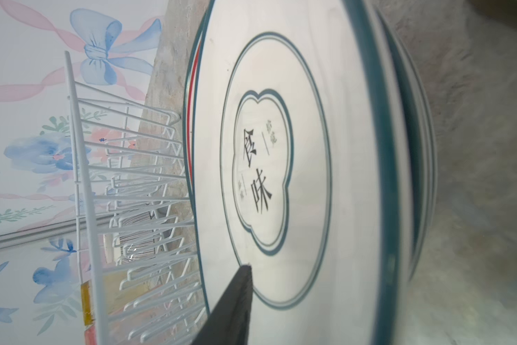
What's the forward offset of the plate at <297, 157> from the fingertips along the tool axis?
Roughly 3.3 cm.
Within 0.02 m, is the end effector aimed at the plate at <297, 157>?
No.
